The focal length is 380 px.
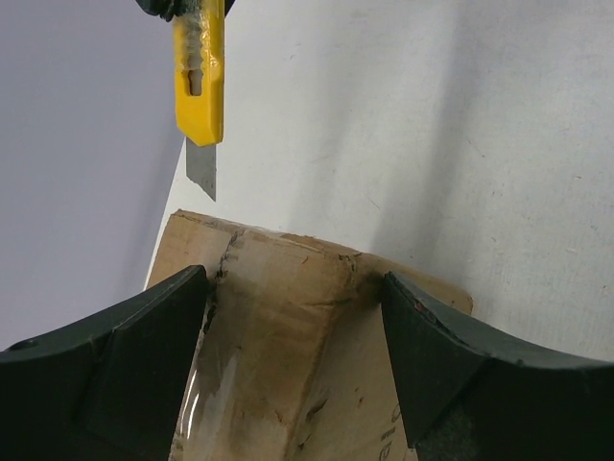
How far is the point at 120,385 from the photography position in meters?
0.083

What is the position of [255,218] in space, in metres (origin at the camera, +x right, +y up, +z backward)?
(-0.055, 0.018, -0.424)

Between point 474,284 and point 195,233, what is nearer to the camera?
point 195,233

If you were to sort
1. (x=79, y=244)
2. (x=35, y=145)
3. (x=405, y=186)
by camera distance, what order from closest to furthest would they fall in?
(x=405, y=186)
(x=35, y=145)
(x=79, y=244)

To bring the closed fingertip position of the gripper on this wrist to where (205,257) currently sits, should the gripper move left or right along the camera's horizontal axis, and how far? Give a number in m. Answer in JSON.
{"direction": "left", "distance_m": 0.035}

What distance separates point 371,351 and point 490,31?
0.308m

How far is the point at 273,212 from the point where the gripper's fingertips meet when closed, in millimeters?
266

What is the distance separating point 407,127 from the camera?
344mm

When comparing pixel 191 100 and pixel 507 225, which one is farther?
pixel 507 225

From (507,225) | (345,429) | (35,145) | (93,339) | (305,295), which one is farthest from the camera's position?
(35,145)

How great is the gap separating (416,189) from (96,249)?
418 millimetres

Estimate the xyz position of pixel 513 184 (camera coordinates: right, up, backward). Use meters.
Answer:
(0.159, 0.038, -0.285)

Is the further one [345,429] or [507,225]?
[507,225]

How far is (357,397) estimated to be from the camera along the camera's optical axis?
0.473ft

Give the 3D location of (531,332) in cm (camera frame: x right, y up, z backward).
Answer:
(15.8, -6.8, -26.1)

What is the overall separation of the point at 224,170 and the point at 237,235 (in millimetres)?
343

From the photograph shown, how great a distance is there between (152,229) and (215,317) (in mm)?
451

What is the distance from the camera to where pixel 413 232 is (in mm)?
322

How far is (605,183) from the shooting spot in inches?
9.99

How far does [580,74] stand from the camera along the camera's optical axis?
274 mm

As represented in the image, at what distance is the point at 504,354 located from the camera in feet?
0.227

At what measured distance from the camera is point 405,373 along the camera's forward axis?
11.2 cm

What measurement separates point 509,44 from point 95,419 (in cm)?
36.8

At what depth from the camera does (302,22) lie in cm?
44.5

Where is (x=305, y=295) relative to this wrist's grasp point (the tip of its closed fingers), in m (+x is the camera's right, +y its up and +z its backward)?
(0.005, -0.002, 0.028)

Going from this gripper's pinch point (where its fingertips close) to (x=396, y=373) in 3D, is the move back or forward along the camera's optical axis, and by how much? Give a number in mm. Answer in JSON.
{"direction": "back", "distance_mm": 27}

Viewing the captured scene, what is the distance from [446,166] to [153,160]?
41.1 centimetres
